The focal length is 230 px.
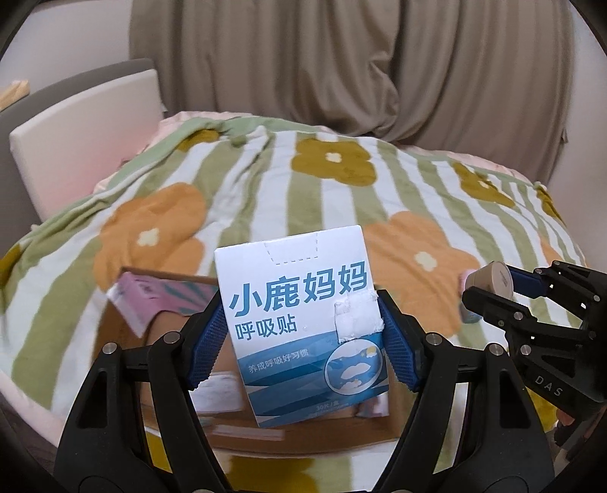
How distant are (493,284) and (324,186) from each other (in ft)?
1.48

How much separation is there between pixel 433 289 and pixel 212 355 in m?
0.38

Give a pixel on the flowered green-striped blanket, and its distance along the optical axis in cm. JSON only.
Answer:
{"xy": [304, 190], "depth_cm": 51.1}

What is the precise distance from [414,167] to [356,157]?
21.6cm

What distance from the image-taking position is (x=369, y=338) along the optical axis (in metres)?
0.09

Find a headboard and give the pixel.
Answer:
(84, 133)

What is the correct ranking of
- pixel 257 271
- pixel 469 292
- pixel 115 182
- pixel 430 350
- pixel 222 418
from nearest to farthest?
1. pixel 430 350
2. pixel 257 271
3. pixel 469 292
4. pixel 222 418
5. pixel 115 182

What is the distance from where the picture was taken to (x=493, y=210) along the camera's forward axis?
0.50 meters

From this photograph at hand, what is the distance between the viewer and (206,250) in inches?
15.76

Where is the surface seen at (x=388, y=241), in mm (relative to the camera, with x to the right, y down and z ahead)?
(162, 19, 430)

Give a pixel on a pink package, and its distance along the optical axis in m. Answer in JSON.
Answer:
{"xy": [148, 300], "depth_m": 0.262}

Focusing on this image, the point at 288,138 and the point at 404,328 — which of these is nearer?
the point at 404,328

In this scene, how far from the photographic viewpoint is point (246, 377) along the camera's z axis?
7.8cm

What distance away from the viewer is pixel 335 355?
0.09 metres

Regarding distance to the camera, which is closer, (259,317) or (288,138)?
(259,317)

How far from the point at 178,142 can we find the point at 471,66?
3.826 ft

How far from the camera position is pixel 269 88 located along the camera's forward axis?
0.80m

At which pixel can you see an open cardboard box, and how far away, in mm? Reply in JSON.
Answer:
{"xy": [125, 330], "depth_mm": 211}

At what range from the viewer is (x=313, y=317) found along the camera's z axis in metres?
0.09

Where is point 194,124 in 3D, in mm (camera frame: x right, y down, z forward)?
(-308, -301, 556)

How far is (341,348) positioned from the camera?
87 millimetres
